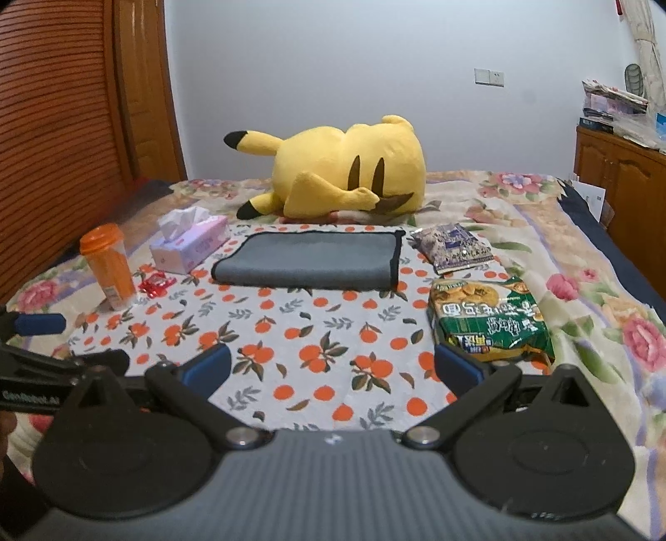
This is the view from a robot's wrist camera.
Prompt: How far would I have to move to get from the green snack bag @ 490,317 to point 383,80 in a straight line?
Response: About 1.61 m

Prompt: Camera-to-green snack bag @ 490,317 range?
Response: About 0.32 m

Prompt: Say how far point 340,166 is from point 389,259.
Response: About 0.32 m

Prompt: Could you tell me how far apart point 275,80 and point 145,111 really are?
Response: About 0.85 m

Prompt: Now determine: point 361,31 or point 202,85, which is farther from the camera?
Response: Point 202,85

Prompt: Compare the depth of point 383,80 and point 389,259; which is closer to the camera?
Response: Point 389,259

